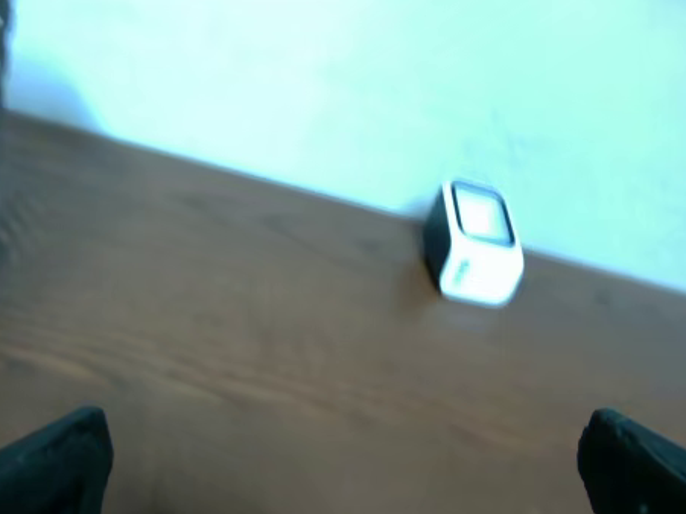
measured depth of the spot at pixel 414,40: 526mm.
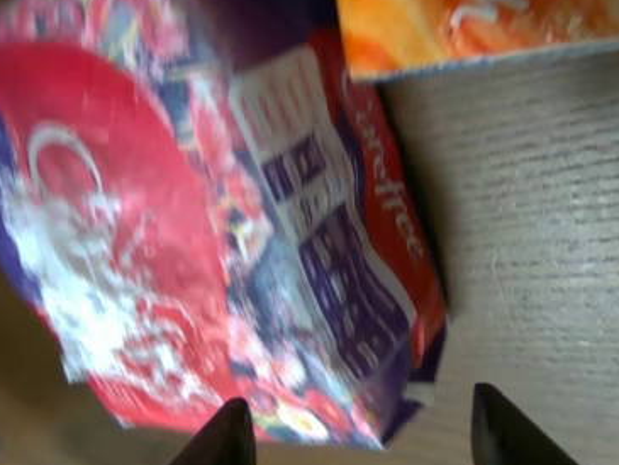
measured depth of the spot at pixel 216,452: 72mm.
